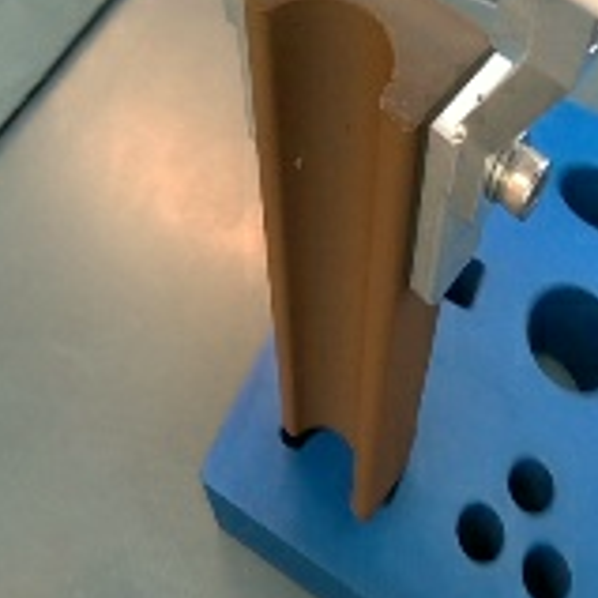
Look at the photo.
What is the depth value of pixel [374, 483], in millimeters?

It's 196 mm away.

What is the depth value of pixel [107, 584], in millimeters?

It's 270 mm away.

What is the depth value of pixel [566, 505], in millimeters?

It's 224 mm away.

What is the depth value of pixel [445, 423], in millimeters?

It's 241 mm away.

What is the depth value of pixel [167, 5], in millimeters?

It's 438 mm away.

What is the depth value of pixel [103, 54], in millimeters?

It's 418 mm away.

